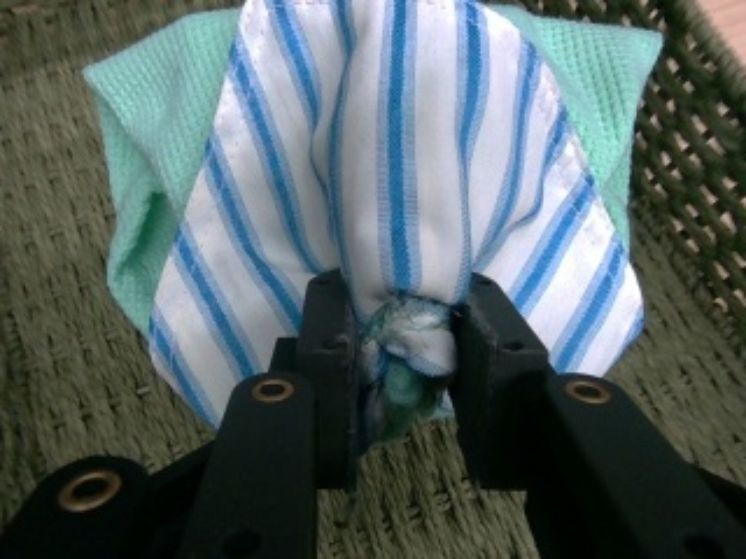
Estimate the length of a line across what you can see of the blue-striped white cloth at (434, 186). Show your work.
Real span ≈ 8.5 cm
Edge pixels: (185, 218), (585, 167)
Span in pixels = √((585 − 185)² + (218 − 167)²) = 403 px
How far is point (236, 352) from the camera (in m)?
0.11
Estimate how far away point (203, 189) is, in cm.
10.5
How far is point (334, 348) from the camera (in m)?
0.08
